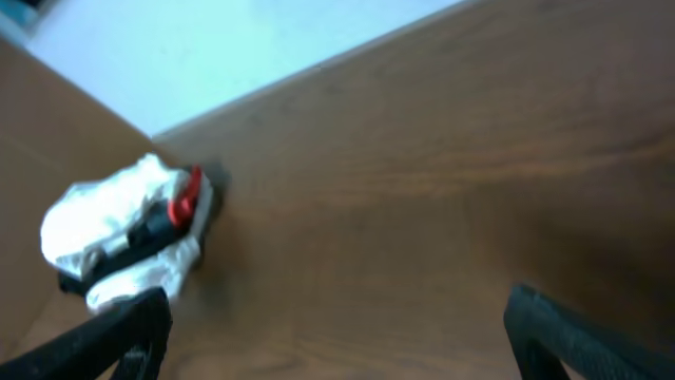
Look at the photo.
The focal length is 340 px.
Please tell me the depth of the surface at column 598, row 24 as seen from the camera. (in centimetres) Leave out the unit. 35.9
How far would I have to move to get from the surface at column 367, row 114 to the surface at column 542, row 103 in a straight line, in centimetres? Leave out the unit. 22.5
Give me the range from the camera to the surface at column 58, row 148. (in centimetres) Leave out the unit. 85.9
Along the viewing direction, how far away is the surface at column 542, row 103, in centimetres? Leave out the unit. 34.2
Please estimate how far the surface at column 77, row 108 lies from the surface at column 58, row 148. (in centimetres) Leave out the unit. 12.4
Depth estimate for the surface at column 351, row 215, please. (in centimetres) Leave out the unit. 40.5
